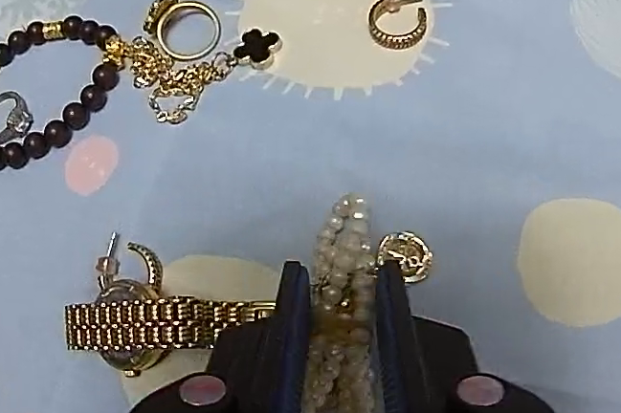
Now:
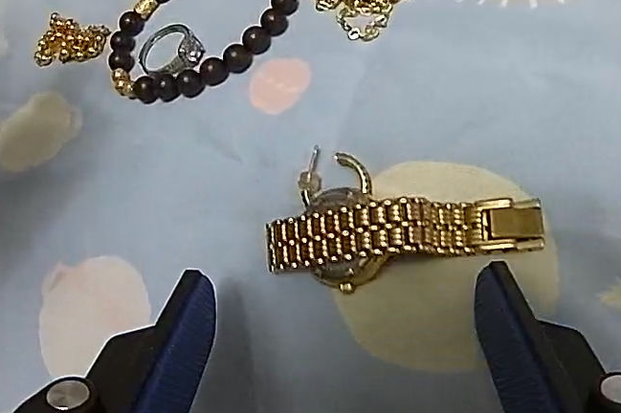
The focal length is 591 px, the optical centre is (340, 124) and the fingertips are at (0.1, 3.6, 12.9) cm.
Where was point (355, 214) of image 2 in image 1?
[133, 309]
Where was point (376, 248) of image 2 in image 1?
[150, 343]
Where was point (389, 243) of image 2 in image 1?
[161, 340]
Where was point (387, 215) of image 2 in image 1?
[160, 313]
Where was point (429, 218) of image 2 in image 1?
[200, 317]
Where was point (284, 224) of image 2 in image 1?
[78, 309]
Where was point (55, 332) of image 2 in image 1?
out of view
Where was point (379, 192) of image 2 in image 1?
[166, 284]
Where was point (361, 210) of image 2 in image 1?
[138, 306]
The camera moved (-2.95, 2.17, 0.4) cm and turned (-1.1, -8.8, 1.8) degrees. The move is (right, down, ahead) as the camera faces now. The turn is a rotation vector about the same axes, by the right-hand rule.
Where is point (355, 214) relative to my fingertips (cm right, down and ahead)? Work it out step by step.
Same point in image 1: (133, 309)
Lens distortion: too large to triangulate
Depth by eye: about 12.9 cm
Right of the camera = (x - centre x) * depth / focal length = (355 - 340) * 12.9 / 591 = 0.3 cm
Down from the camera = (y - centre y) * depth / focal length = (214 - 124) * 12.9 / 591 = 2.0 cm
Offset = (right, down, depth) - fingertips = (0.3, 2.0, 12.9) - (0.1, 3.6, 12.9) = (0.2, -1.6, 0.0) cm
Is that point where the fingertips would close? maybe
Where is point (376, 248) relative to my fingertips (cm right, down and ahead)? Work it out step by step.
Same point in image 1: (150, 343)
Lens distortion: too large to triangulate
Depth by eye: about 12.5 cm
Right of the camera = (x - centre x) * depth / focal length = (376 - 340) * 12.5 / 591 = 0.8 cm
Down from the camera = (y - centre y) * depth / focal length = (248 - 124) * 12.5 / 591 = 2.6 cm
Offset = (right, down, depth) - fingertips = (0.8, 2.6, 12.5) - (0.1, 3.6, 12.9) = (0.7, -1.0, -0.4) cm
Is that point where the fingertips would close? maybe
